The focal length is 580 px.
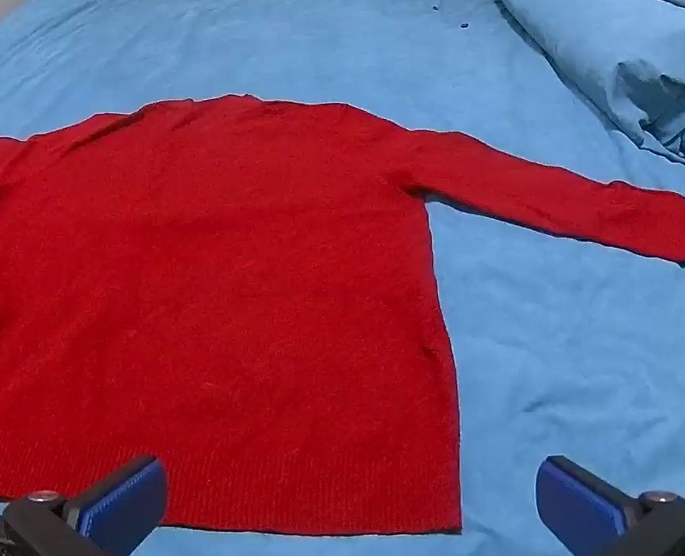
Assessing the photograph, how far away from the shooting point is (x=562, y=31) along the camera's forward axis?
874mm

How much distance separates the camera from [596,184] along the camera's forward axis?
614 millimetres

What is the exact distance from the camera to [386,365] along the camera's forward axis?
0.41 metres

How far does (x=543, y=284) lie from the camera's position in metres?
0.49

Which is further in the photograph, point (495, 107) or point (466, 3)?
point (466, 3)

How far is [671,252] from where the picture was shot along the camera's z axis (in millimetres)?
536

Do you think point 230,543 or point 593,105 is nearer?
point 230,543

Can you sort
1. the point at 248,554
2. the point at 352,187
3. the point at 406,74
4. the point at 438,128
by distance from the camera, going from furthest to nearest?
1. the point at 406,74
2. the point at 438,128
3. the point at 352,187
4. the point at 248,554

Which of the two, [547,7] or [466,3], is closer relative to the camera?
[547,7]

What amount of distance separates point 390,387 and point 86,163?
1.488 ft

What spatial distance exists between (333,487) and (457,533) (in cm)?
7.7

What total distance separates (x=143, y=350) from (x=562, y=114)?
0.66 m

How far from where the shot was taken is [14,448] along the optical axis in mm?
329

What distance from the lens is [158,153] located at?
642 mm

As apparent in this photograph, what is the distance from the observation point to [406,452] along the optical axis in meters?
0.34

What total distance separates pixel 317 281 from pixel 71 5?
1.25m

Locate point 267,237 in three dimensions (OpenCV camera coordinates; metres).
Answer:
(-0.067, -0.037, 0.517)

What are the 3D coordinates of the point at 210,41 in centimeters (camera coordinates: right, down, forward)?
(-24.0, -43.6, 98.5)

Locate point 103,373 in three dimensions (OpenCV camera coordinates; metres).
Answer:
(-0.170, 0.065, 0.385)

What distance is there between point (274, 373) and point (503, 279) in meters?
0.22

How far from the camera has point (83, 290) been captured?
1.477 ft

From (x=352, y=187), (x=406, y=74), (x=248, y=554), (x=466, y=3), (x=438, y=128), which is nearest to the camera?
(x=248, y=554)

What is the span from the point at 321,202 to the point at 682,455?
0.39m
